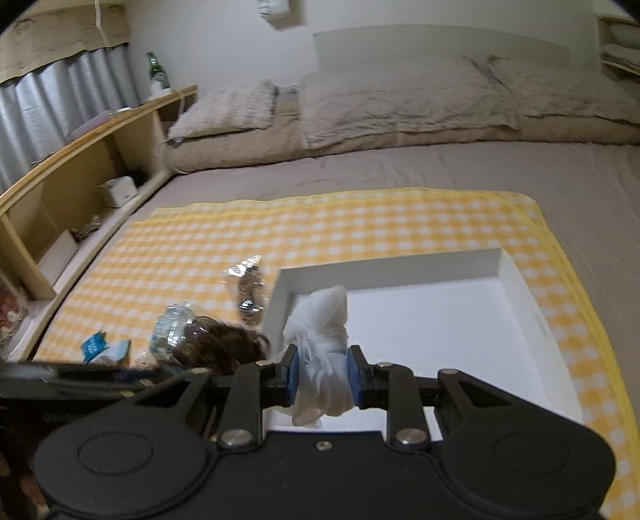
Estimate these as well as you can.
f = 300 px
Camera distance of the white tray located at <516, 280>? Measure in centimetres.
32.0
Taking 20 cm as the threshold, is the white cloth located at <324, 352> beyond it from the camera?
no
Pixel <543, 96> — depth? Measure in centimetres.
67.7
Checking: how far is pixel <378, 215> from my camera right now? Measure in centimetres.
56.1
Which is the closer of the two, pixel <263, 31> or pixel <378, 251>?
pixel <378, 251>
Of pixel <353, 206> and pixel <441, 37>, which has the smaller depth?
pixel <353, 206>
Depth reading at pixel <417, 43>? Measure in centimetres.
88.3
